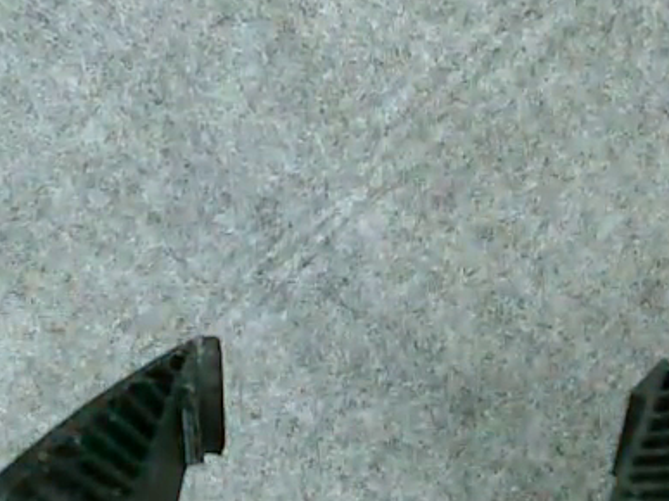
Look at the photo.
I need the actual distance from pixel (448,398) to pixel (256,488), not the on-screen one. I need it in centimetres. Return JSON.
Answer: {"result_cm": 7.7}
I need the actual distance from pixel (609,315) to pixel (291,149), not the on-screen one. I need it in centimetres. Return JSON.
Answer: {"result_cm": 12.9}
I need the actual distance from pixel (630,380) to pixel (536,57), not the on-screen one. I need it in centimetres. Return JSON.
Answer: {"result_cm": 12.1}
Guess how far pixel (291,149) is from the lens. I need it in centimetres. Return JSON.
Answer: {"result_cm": 28.3}
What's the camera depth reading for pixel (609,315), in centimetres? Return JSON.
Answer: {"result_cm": 29.6}
